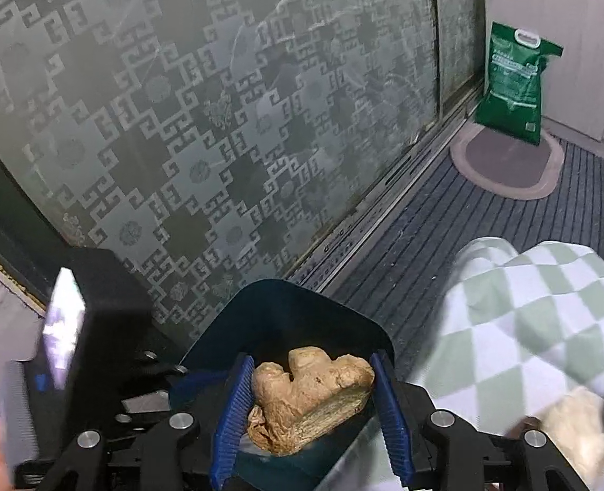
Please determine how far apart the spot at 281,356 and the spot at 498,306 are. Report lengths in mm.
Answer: approximately 444 mm
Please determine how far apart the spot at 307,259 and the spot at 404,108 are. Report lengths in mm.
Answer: approximately 427 mm
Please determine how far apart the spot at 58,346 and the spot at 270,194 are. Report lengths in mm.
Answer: approximately 396 mm
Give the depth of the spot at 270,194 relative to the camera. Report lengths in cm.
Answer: approximately 47.9 cm
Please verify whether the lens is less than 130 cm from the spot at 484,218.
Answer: yes
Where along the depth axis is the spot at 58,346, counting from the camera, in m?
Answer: approximately 0.106 m
